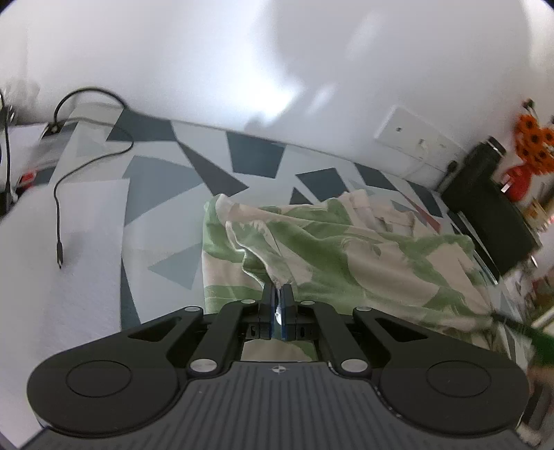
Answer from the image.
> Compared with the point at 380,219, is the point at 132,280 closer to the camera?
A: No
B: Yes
B: Yes
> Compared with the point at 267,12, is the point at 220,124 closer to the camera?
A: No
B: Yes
A: No
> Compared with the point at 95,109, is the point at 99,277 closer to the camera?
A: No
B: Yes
B: Yes
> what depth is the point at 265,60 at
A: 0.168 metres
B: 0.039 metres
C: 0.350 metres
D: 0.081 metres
C: 0.350 metres
